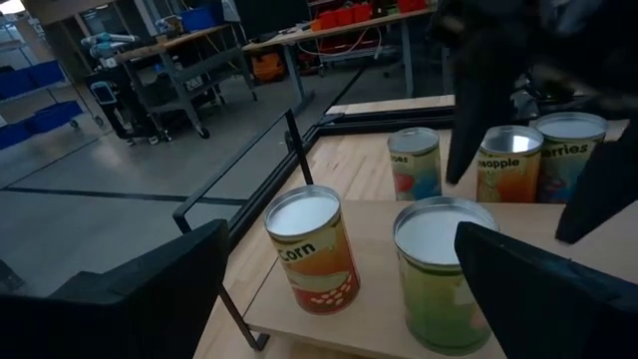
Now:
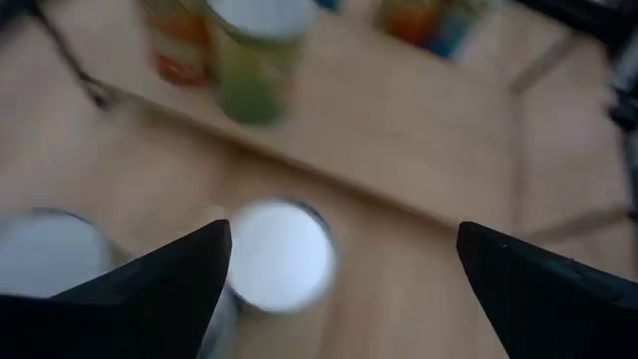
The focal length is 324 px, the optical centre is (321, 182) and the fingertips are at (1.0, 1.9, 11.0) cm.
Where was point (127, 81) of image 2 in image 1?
[278, 321]
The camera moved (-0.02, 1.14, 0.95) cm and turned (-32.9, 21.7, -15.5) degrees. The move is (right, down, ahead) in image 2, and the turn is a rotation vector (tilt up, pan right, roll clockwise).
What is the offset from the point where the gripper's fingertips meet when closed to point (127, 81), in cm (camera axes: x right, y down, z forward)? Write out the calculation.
Same point in image 1: (278, 321)
Lens distortion: small, but the parallax is too slight for a reliable depth
Depth: about 26.5 cm
Right of the camera: about -16.1 cm
Down from the camera: about -8.4 cm
Offset = (right, down, depth) - fingertips = (-16.1, -8.4, 26.5) - (1.0, 1.9, 11.0) = (-17.1, -10.3, 15.5) cm
Between the fingers? no
